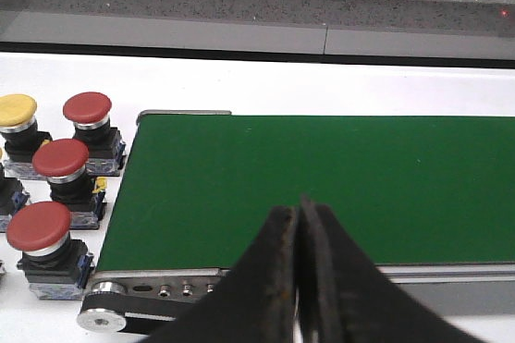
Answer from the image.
What does the red button at (87,107) measure across?
=> 3.8cm
What's the depth of the red button at (87,107) in this frame?
=> 38.2cm
